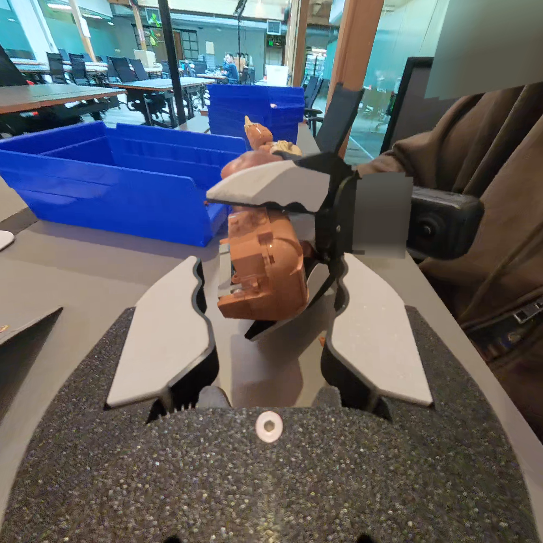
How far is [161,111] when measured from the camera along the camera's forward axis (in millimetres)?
3799

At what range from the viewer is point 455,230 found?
0.149 m

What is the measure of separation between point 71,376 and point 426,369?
10.0 centimetres

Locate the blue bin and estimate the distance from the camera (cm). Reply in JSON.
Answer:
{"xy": [111, 182], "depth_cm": 26.9}

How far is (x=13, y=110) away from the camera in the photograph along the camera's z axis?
1.423m

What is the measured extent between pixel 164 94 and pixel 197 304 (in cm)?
450.1

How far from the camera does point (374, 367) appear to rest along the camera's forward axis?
0.217 feet

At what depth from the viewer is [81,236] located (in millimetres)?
324

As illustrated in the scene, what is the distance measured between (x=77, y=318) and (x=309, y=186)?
250mm

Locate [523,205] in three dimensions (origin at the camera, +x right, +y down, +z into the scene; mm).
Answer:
(234, -61, 211)

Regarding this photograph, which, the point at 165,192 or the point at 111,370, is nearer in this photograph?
the point at 111,370

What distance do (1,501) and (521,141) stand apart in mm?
503

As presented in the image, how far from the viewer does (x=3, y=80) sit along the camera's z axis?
79.13 inches

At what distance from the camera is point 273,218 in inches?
5.22

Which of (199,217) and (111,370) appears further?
(199,217)

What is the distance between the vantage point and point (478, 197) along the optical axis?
11.00 inches

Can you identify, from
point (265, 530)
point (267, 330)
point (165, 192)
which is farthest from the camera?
point (165, 192)

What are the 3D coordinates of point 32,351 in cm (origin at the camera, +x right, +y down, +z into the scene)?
(-20.6, 6.9, 19.6)
